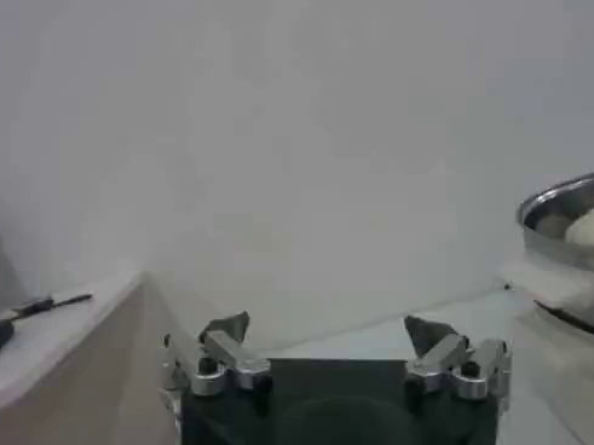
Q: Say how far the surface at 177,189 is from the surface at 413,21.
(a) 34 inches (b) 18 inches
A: (b) 18 inches
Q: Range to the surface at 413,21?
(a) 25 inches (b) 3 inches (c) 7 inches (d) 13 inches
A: (a) 25 inches
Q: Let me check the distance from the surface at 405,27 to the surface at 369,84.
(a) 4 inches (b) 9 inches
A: (a) 4 inches
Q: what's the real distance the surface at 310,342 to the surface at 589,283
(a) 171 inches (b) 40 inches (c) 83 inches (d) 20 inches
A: (d) 20 inches
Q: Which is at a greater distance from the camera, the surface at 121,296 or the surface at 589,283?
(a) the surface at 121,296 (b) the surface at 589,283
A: (a) the surface at 121,296
